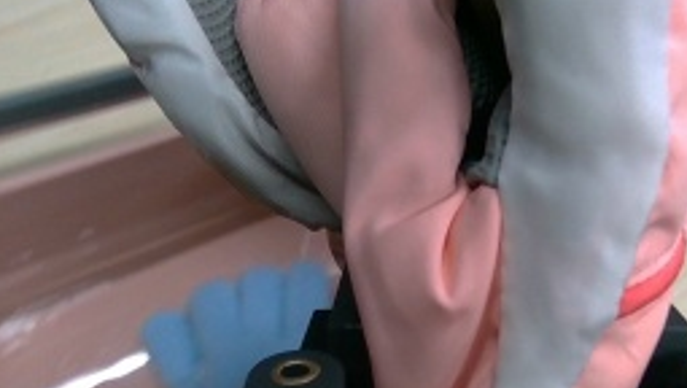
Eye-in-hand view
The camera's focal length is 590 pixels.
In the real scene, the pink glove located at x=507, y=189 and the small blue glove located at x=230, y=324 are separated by 21.3 cm, point to point.
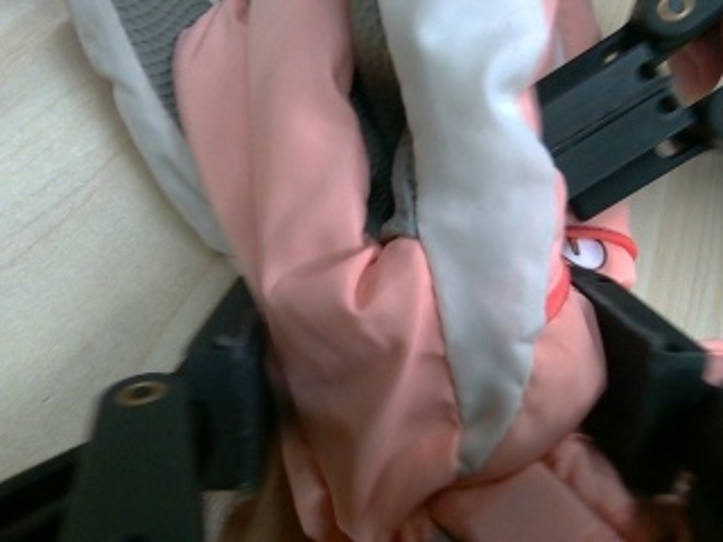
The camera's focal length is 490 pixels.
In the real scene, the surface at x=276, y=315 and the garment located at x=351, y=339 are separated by 1.3 cm, point to point.
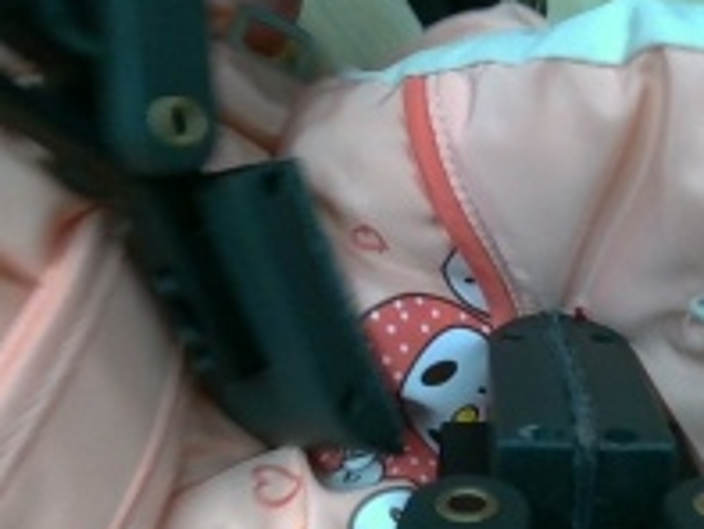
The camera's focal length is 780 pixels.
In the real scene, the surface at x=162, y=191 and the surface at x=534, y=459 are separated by 5.0 cm, point to point.
